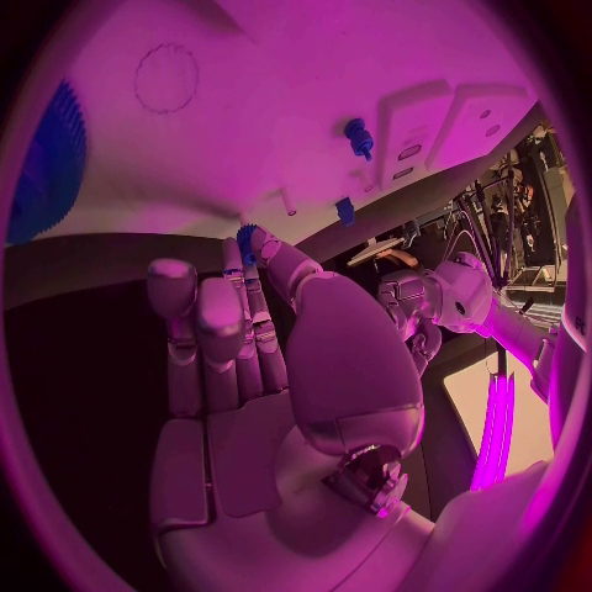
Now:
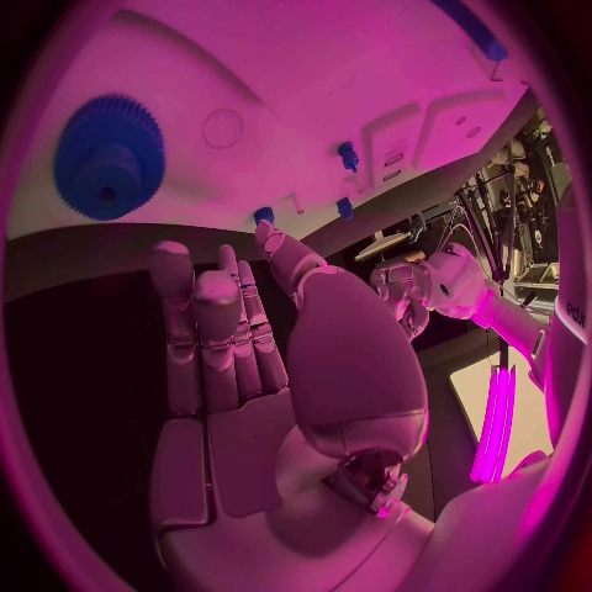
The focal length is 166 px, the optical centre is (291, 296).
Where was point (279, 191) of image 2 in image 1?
[264, 185]
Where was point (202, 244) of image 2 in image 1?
[173, 254]
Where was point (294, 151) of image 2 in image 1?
[284, 122]
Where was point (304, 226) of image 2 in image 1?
[296, 231]
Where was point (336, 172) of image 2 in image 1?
[341, 160]
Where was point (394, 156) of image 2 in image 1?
[410, 147]
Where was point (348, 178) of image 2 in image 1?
[354, 172]
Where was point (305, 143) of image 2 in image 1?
[300, 111]
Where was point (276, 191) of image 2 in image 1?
[260, 185]
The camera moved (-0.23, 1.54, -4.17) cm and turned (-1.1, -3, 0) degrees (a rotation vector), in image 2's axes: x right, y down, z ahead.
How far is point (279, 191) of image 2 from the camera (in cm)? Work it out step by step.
Same point in image 1: (264, 185)
Lens distortion: too large to triangulate
Depth by eye ≈ 15.3 cm
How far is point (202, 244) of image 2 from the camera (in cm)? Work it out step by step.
Same point in image 1: (173, 254)
Lens distortion: too large to triangulate
Depth by eye ≈ 19.7 cm
